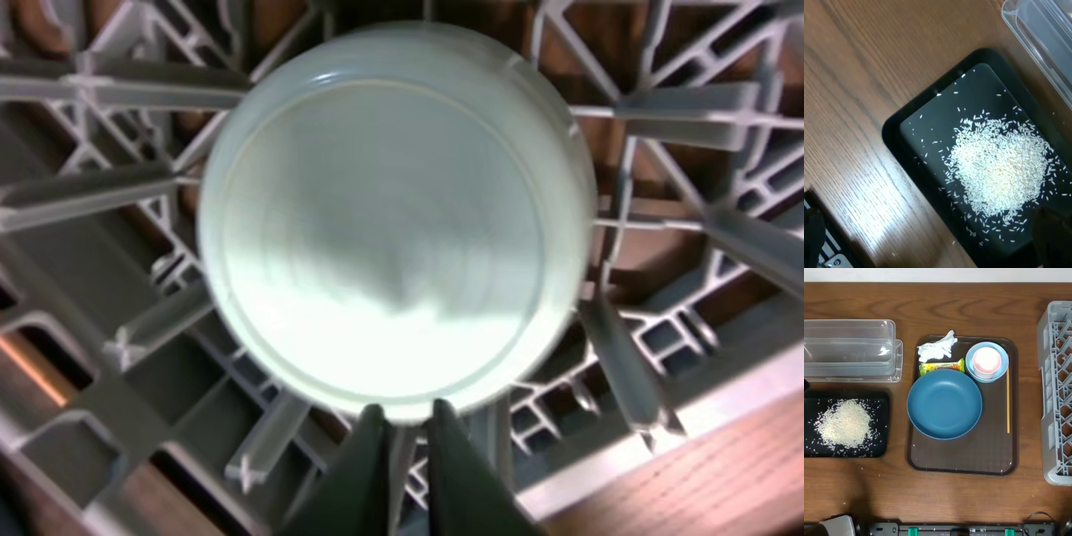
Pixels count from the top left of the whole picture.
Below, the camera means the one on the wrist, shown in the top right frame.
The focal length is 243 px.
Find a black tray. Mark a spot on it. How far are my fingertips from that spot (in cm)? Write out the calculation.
Where the fingertips would meet: pixel (923, 219), depth ~ 9.5 cm
Black tray: pixel (909, 127), depth ~ 35.8 cm
Forward = object depth - fingertip depth = 35.8 - 9.5 = 26.3 cm
Right of the fingertips ~ -2.3 cm
Down from the fingertips ~ -4.5 cm
Straight-line distance = sqrt(forward**2 + right**2 + down**2) = sqrt(26.3**2 + (-2.3)**2 + (-4.5)**2) = 26.8 cm
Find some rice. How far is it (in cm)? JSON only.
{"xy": [1002, 167], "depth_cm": 34.4}
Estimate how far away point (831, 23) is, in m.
0.367
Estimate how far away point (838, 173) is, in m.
0.379
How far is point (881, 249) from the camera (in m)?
0.378
